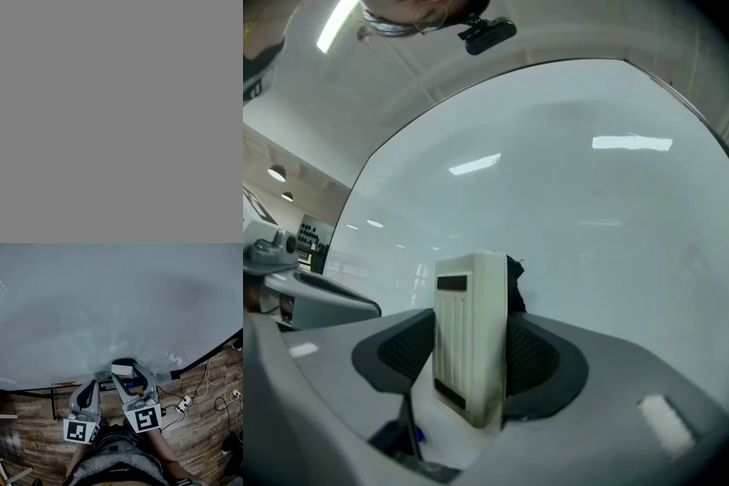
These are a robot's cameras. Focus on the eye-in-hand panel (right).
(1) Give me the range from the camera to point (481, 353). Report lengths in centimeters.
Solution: Around 7.1 cm.
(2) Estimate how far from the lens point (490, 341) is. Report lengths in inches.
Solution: Around 2.9 in.
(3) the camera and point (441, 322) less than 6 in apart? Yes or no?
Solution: Yes.
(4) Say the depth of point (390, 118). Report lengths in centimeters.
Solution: Around 179.6 cm.
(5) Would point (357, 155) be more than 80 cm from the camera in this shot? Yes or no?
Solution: Yes.
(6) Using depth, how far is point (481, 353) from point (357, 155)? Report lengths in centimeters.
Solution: Around 337.9 cm.
